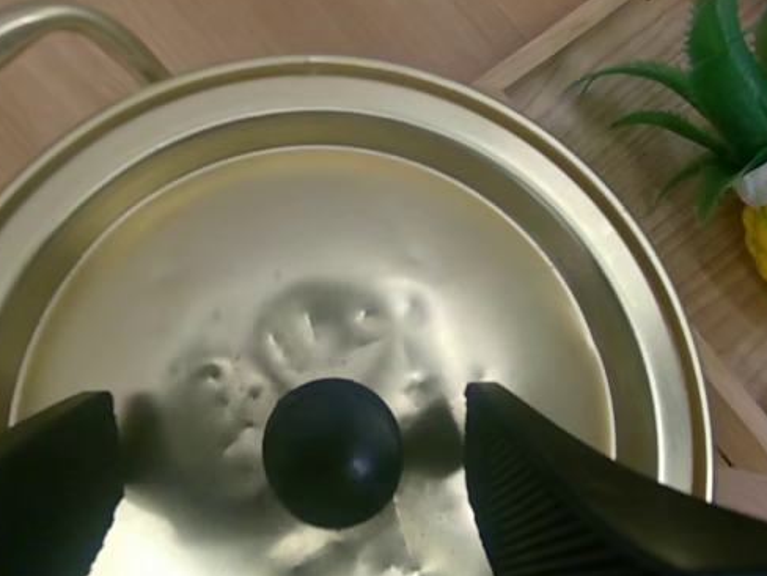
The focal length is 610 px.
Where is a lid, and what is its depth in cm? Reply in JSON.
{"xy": [324, 235], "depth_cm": 13.7}
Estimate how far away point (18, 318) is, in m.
0.127
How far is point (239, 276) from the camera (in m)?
0.134
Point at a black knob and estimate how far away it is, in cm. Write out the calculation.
Location: (333, 452)
Endpoints: (333, 378), (333, 529)
Span in the image = 529 - 378 = 151 px
Physical span ≈ 2.6 cm
Distance = focal length * physical span / span in the image = 610 * 2.6 / 151 = 10.5 cm
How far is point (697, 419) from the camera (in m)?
0.137
